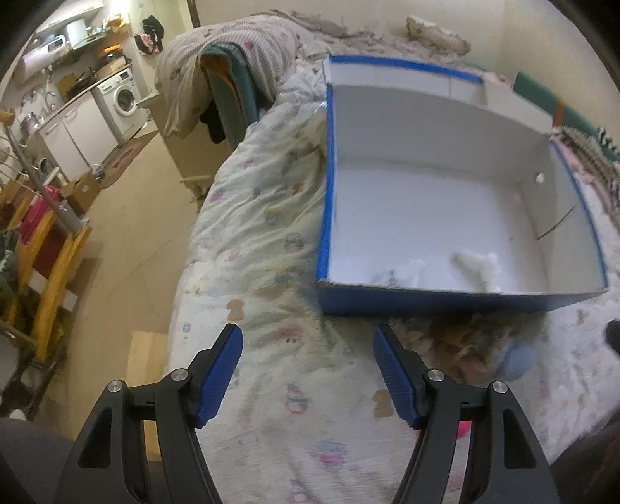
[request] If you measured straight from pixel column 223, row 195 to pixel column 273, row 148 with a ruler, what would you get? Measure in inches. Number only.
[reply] 4.9
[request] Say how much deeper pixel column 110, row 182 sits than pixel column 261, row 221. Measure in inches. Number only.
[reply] 42.3
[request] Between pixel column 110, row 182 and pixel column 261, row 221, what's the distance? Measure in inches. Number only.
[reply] 78.4
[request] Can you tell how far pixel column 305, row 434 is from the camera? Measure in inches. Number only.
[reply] 6.7
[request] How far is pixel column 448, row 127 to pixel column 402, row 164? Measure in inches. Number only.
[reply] 3.6
